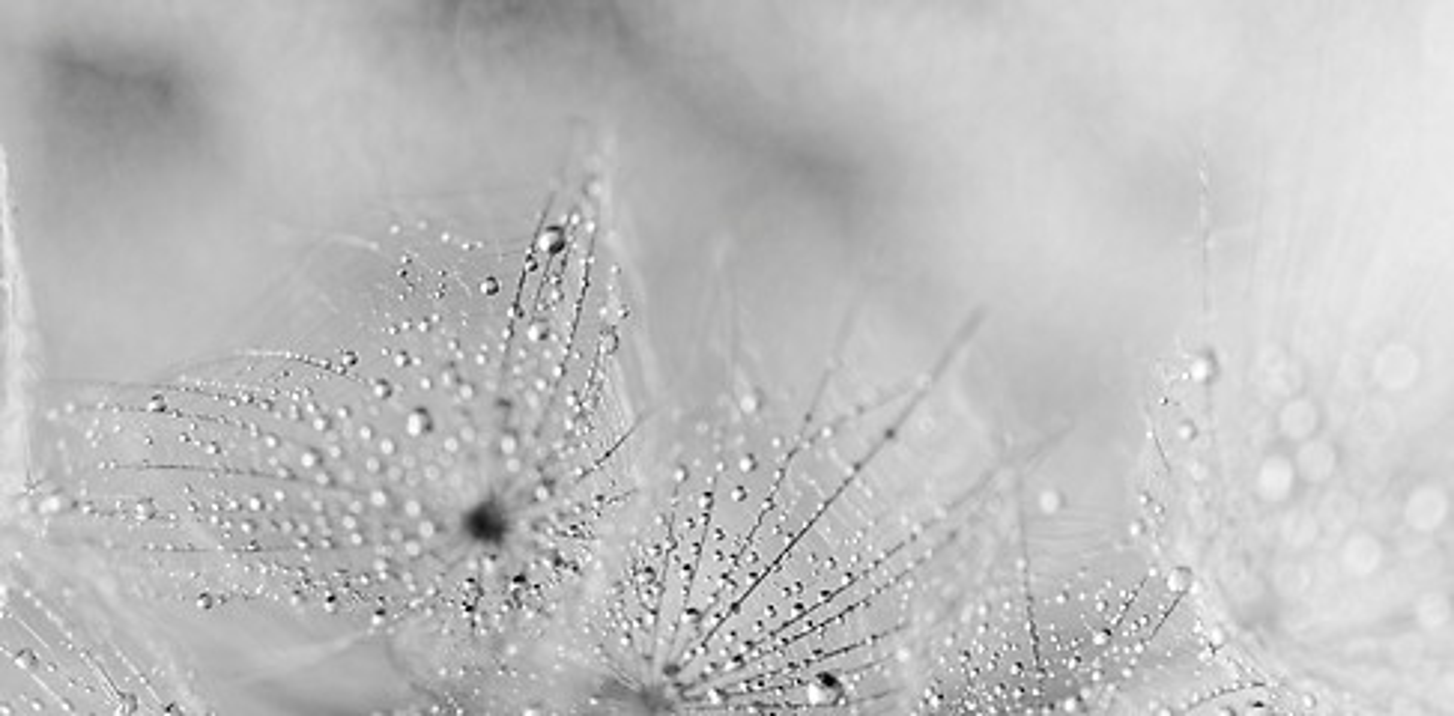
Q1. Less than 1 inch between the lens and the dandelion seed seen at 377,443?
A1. No.

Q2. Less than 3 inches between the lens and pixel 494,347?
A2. Yes.

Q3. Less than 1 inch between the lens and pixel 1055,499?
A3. No.

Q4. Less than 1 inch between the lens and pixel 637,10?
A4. No.

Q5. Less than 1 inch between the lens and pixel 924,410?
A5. No.

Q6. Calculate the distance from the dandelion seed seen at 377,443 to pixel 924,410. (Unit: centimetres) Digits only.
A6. 1.1

